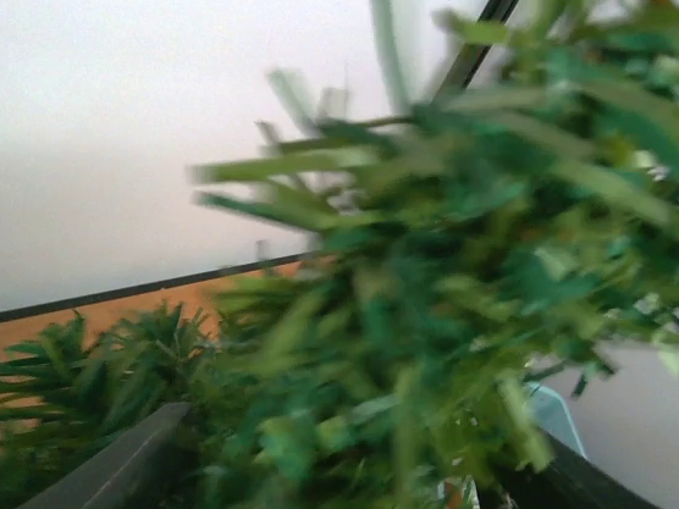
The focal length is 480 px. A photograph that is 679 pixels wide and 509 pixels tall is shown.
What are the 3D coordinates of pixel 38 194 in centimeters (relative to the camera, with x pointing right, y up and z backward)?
(-28.4, 5.6, -44.2)

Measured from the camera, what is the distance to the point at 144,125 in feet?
1.534

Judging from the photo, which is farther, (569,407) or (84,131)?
(569,407)

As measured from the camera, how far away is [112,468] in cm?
6.8

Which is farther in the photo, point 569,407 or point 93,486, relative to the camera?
point 569,407

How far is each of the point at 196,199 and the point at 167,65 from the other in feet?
0.588

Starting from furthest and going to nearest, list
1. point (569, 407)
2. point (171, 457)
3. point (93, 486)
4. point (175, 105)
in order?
point (569, 407), point (175, 105), point (171, 457), point (93, 486)

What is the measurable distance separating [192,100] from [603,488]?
1.637 feet

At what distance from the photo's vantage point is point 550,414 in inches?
25.19

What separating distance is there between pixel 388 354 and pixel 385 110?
2.266ft

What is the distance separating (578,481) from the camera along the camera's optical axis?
0.064 meters

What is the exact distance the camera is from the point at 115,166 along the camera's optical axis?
0.478m

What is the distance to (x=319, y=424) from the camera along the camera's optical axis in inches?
2.96

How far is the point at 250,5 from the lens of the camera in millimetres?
457

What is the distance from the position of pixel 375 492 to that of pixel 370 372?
0.021m

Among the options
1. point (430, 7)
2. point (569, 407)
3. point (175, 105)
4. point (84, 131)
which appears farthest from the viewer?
point (569, 407)

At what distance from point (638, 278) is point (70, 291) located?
593mm

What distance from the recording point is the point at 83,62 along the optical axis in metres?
0.391

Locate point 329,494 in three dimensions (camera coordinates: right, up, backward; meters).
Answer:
(-0.002, -0.040, -0.079)

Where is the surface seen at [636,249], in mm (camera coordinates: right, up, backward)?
(47, 1, -75)

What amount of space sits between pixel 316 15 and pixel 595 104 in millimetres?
510

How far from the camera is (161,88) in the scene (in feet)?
1.487

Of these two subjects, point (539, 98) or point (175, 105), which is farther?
point (175, 105)
